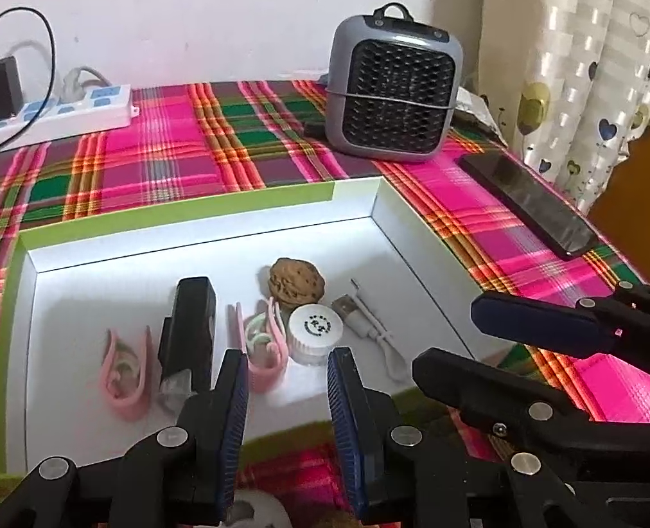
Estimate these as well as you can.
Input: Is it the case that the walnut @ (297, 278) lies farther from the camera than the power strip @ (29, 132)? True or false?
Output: False.
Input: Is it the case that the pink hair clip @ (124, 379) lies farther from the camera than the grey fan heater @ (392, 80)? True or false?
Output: False.
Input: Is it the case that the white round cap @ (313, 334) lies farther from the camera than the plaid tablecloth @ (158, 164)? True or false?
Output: False.
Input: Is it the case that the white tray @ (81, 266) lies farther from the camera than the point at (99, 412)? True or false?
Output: True.
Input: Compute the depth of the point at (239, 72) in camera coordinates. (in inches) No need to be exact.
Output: The point at (239, 72) sits about 19 in away.
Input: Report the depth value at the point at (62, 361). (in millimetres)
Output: Roughly 166 mm from the viewpoint.
